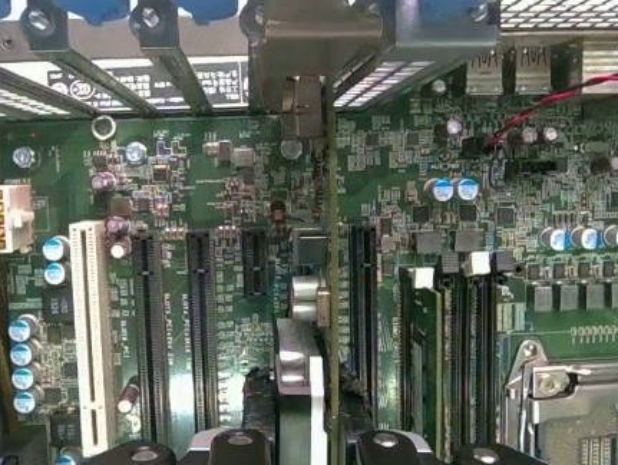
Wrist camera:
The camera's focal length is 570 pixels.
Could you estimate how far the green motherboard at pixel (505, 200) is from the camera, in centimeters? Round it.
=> Estimated at 22cm.
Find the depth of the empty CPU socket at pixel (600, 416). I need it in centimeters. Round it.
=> Depth: 23cm.
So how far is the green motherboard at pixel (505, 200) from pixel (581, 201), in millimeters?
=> It's about 31mm.
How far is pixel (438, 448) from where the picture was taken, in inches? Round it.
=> Roughly 9in.
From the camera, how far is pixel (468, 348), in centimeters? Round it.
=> Maybe 23cm.
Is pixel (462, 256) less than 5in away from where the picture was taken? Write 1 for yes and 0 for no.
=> 0
